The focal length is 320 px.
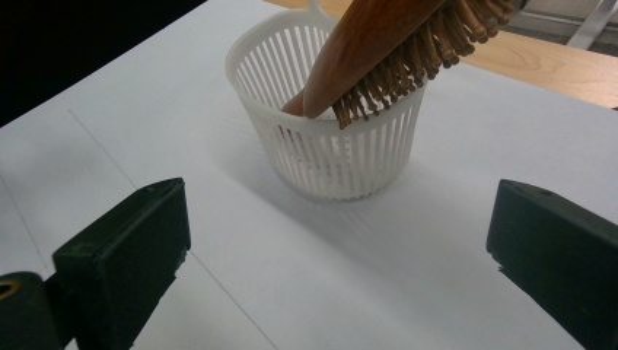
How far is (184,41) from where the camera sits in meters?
0.44

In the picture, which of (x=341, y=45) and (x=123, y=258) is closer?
(x=123, y=258)

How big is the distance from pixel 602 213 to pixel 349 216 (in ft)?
0.54

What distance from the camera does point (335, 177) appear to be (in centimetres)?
21.5

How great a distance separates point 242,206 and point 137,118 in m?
0.19

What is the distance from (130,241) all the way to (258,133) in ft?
0.57

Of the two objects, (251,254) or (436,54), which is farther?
(251,254)

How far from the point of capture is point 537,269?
78mm

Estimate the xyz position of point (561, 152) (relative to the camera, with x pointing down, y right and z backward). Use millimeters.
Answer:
(-17, 192, -238)

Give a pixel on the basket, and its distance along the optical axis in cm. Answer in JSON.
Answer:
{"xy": [343, 149], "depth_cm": 18.9}

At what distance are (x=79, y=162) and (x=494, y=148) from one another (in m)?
0.40

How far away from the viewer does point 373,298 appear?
202 mm

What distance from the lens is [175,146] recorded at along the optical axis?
0.32 metres

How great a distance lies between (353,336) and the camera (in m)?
0.19

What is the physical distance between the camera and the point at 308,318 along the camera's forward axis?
20.2 cm

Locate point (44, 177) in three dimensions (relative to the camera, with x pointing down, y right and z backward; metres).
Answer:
(0.003, -0.274, -0.326)

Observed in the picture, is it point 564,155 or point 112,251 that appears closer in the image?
point 112,251

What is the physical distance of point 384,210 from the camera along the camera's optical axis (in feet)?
0.77
